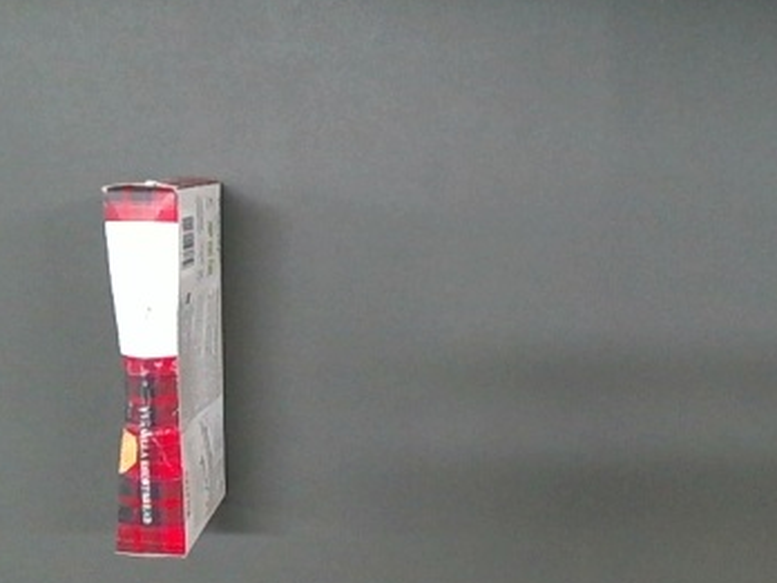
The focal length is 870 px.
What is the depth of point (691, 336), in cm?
54.6
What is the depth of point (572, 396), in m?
0.552
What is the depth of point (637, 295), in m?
0.540
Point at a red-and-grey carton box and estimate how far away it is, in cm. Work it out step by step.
Location: (161, 222)
Endpoints: (161, 182), (167, 555)
Apparent size = √((167 - 161)² + (555 - 182)²) = 373 px
Physical size ≈ 20.0 cm
Depth = focal length · physical size / apparent size = 870 · 20.0 / 373 = 46.6 cm
